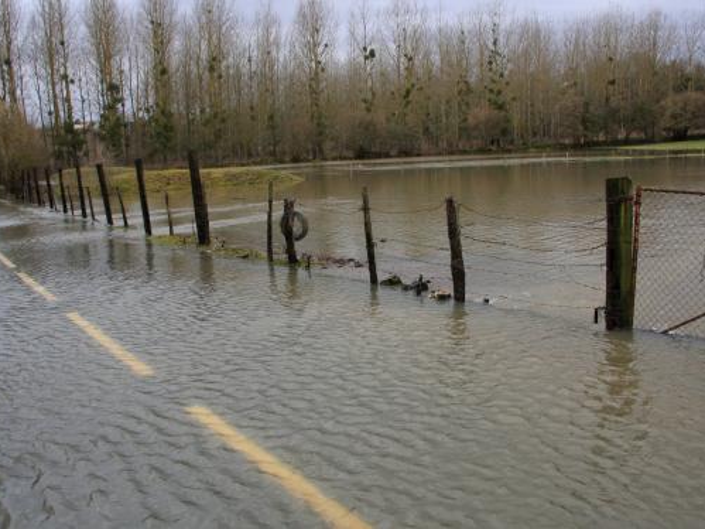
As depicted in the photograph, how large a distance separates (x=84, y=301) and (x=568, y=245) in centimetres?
1089

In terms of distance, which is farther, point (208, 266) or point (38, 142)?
point (38, 142)

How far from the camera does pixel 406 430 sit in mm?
5659

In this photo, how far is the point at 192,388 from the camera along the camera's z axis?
6.84 metres

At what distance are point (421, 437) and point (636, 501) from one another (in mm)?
1616

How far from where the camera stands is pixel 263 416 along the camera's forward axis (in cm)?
603

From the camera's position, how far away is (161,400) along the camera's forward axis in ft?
21.2

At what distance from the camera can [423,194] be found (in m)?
36.6

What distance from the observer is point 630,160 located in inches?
2355

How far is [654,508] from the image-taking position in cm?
435

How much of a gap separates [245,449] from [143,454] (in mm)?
723

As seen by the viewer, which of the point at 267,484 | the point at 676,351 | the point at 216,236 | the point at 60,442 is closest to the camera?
the point at 267,484

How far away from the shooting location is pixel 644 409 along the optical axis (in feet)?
19.9

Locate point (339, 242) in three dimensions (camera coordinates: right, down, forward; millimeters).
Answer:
(-343, -597, 20096)

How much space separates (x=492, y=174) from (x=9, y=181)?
36.1 metres

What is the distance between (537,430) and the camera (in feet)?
18.3

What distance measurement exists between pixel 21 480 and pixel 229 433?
4.72 feet

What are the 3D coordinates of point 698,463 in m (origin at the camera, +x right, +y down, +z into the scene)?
(2.36, 1.36, 4.97)

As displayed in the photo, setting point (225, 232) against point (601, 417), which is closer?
point (601, 417)

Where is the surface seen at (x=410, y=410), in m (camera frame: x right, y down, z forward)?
(0.48, 1.21, 6.10)

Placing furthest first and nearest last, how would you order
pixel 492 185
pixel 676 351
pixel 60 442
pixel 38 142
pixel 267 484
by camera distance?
pixel 38 142, pixel 492 185, pixel 676 351, pixel 60 442, pixel 267 484

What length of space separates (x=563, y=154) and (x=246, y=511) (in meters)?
79.3
